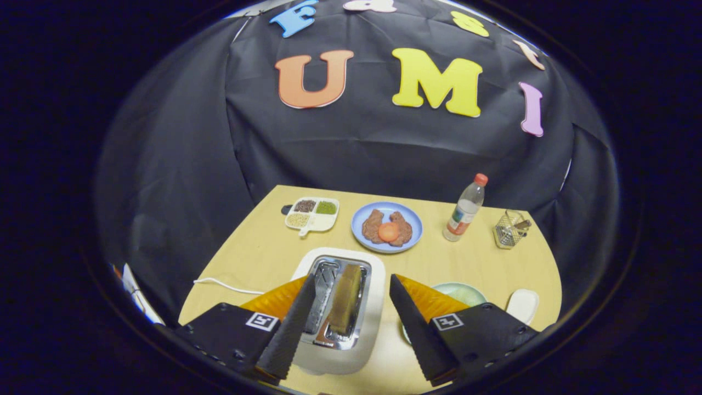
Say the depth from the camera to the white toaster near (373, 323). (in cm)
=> Around 14.8 cm
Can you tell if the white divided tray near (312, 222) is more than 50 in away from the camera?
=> Nope
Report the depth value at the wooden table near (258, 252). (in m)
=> Around 0.397 m
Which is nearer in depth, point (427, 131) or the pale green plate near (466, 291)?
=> The pale green plate near (466, 291)
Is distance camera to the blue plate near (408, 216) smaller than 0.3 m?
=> Nope
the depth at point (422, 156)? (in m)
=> Around 0.639 m
